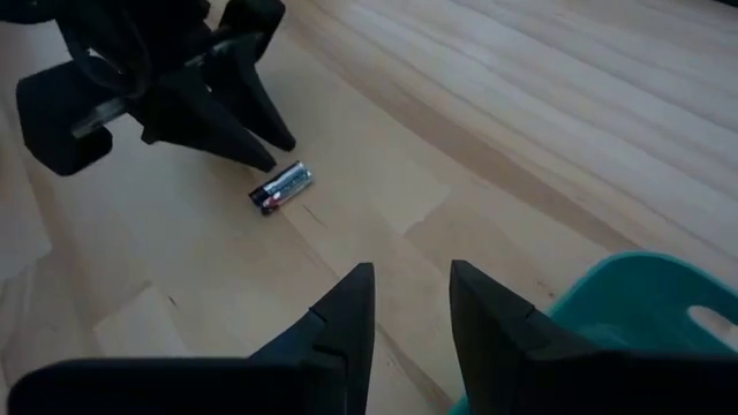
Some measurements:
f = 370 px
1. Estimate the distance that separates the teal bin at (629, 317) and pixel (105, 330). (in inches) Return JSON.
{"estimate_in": 11.5}
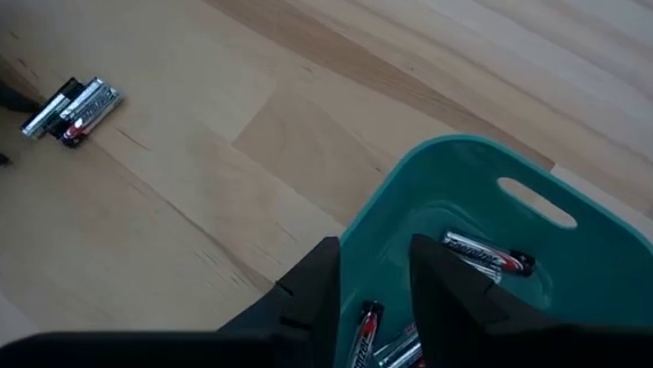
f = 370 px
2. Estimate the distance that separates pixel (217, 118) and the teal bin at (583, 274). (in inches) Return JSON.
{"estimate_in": 7.8}
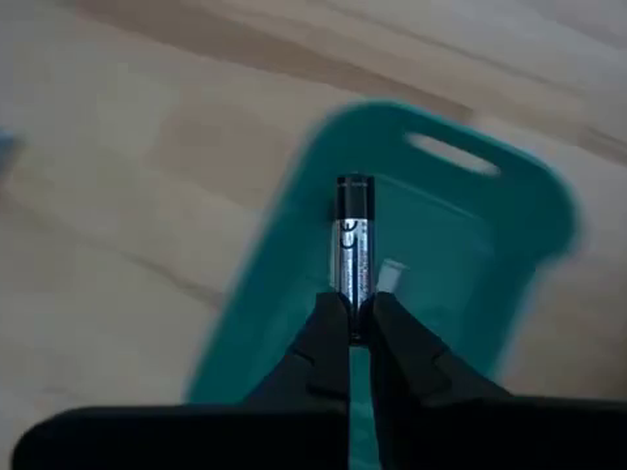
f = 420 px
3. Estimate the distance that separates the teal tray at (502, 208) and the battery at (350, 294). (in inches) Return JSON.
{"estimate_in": 4.4}
